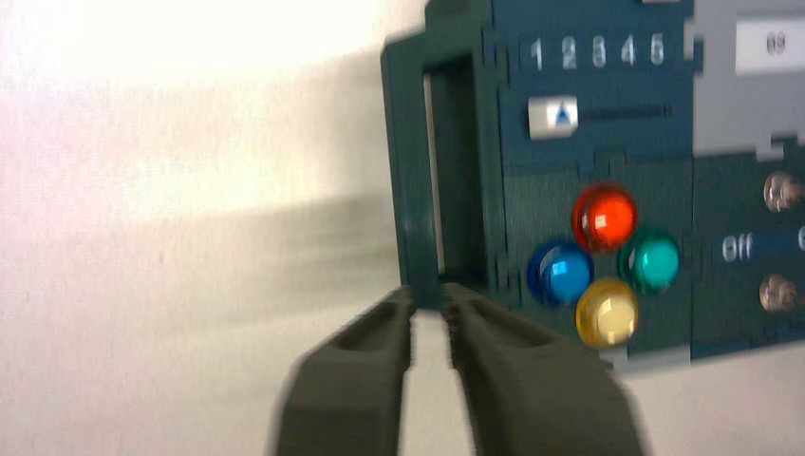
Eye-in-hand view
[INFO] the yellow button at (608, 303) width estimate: 2.9cm
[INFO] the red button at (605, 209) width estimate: 2.9cm
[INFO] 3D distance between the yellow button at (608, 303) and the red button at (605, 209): 4.5cm
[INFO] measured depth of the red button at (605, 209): 18.7cm
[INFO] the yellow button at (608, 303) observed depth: 19.4cm
